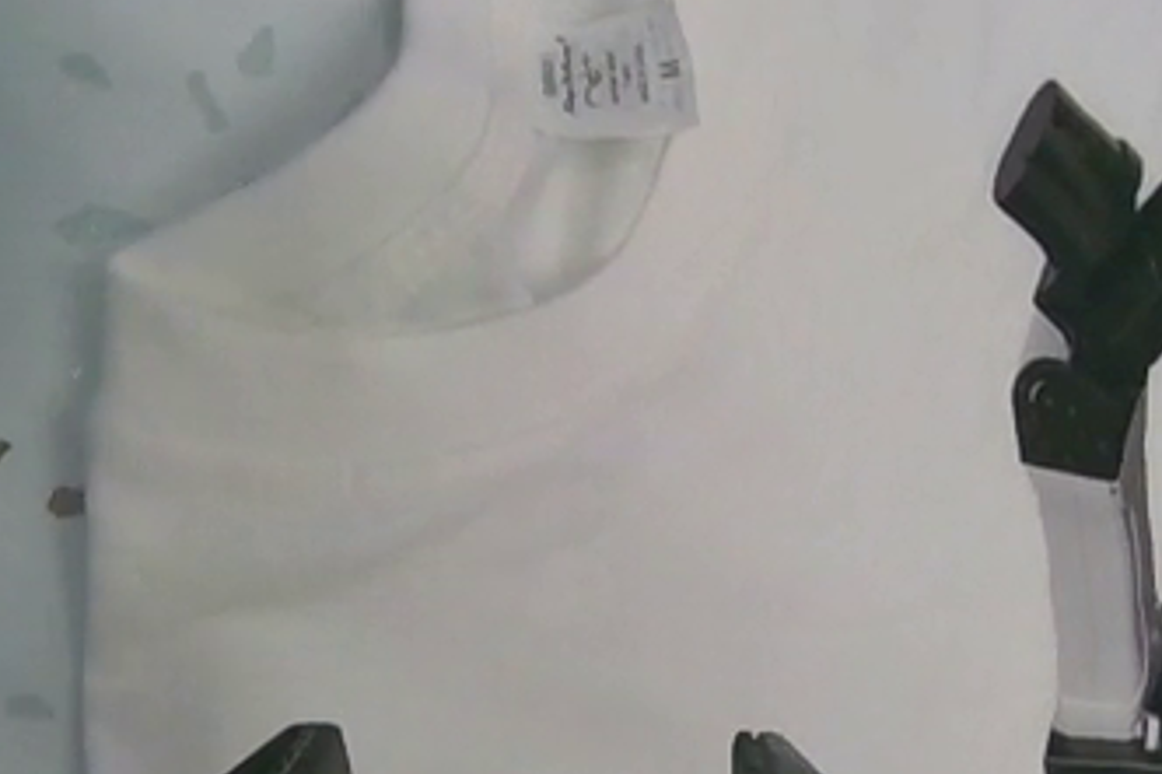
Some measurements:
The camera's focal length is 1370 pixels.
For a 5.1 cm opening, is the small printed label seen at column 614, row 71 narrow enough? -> Yes
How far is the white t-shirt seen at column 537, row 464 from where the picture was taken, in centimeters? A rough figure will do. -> About 26 cm
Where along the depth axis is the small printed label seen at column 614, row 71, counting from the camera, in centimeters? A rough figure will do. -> About 27 cm
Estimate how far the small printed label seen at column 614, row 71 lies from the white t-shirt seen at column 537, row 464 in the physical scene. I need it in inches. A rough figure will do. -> About 3 in
